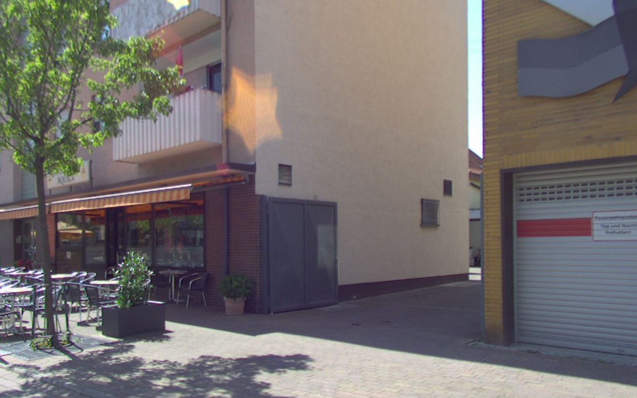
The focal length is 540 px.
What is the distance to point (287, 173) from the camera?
1214 cm

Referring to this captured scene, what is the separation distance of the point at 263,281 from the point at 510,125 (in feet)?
18.8

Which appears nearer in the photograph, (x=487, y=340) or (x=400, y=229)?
(x=487, y=340)

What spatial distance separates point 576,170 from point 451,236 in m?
10.5

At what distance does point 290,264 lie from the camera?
11705 mm

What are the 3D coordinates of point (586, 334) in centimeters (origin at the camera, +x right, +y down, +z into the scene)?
(353, 177, 746)

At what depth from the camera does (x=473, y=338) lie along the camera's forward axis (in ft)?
27.5

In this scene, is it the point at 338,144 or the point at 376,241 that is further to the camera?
the point at 376,241

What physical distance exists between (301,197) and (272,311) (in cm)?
271

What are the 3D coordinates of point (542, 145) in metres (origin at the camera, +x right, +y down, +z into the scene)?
(2.98, -0.68, 7.70)

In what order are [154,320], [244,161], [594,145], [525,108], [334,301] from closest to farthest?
1. [594,145]
2. [525,108]
3. [154,320]
4. [244,161]
5. [334,301]

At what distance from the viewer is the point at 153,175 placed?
13961 millimetres

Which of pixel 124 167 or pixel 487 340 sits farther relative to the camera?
pixel 124 167

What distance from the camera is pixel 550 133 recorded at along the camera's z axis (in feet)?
25.3

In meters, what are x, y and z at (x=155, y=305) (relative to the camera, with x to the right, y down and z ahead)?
(-2.87, 1.82, 9.10)

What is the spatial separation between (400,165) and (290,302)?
236 inches

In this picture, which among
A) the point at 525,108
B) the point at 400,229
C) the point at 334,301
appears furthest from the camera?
the point at 400,229

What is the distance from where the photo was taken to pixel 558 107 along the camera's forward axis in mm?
7591

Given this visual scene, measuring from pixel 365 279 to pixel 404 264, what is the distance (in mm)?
1965

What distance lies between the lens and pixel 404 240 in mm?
15847

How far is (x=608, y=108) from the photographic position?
723 centimetres

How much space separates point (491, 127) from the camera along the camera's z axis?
8171 millimetres

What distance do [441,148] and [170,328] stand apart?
37.2 ft
